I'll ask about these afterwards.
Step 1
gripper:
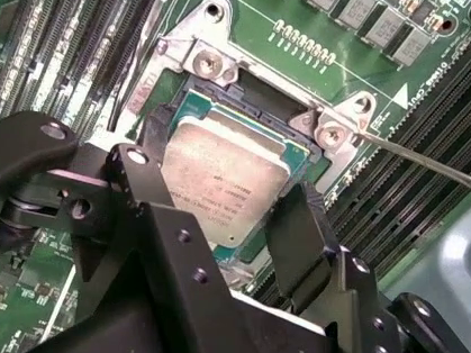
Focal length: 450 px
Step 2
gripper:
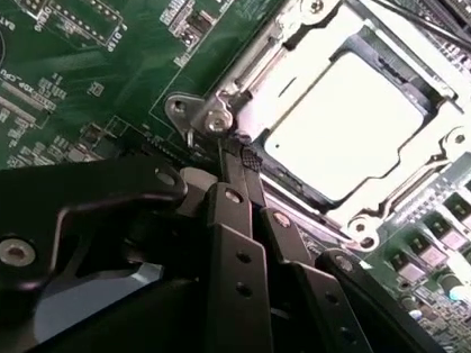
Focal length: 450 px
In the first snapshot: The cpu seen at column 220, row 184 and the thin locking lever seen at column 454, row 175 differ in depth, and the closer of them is the thin locking lever.
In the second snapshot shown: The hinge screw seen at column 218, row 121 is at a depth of 5.8 inches.
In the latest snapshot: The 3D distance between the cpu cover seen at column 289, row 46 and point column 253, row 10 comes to 0.6 inches.
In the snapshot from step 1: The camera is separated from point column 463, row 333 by 6.1 inches.
